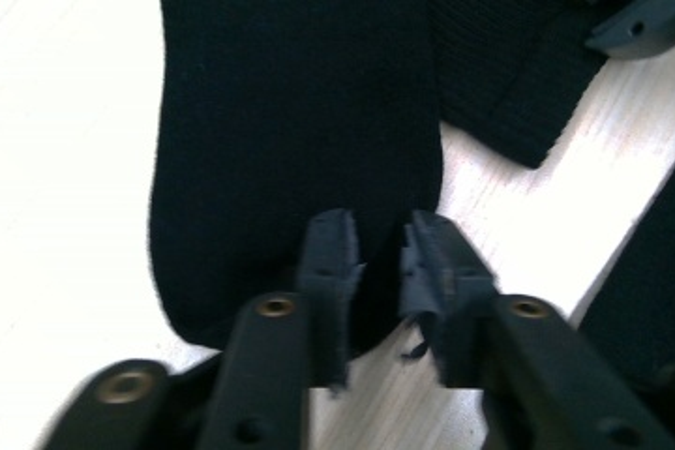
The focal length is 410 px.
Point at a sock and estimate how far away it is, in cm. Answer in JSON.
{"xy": [299, 115], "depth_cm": 9.8}
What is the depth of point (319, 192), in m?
0.10
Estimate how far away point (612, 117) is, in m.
0.12
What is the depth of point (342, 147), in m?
0.10
